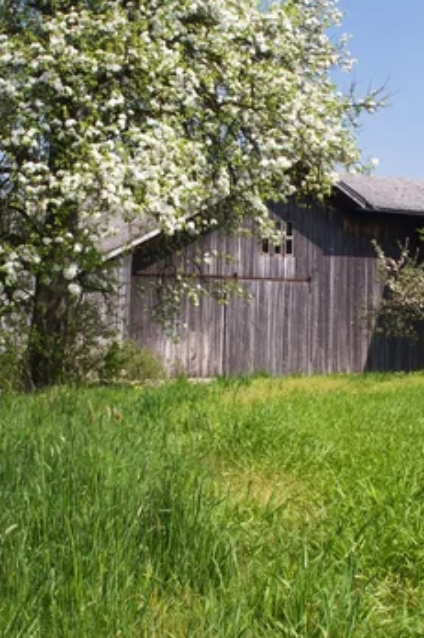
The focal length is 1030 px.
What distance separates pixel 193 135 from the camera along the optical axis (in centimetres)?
1693

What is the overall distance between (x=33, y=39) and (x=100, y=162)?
244 cm

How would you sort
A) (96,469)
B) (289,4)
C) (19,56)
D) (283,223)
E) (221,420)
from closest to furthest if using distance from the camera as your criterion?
(96,469) < (221,420) < (19,56) < (289,4) < (283,223)

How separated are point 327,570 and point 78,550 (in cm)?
120

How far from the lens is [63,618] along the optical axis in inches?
171

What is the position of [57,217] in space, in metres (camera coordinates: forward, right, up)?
(15.31, -2.30, 1.51)

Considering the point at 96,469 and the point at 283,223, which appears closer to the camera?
the point at 96,469

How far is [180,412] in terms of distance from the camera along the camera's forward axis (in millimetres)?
10257

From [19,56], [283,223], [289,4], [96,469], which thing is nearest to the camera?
[96,469]

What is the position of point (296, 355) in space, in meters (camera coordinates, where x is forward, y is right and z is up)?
(29.42, 2.39, -1.04)

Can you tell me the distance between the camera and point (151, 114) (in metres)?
16.4

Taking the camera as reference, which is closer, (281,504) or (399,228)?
(281,504)

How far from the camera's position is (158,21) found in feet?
51.8

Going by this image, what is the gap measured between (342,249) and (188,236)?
944 centimetres

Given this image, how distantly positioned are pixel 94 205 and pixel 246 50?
422 centimetres

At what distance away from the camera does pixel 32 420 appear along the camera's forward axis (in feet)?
27.2

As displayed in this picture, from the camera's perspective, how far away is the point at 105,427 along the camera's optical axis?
7503mm

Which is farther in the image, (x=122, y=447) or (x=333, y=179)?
(x=333, y=179)

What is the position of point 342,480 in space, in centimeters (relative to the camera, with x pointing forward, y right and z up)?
(727, 91, -112)

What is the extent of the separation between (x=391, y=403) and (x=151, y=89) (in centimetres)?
607

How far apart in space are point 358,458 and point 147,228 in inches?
551

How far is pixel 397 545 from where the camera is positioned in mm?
5610

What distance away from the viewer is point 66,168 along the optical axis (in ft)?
51.6
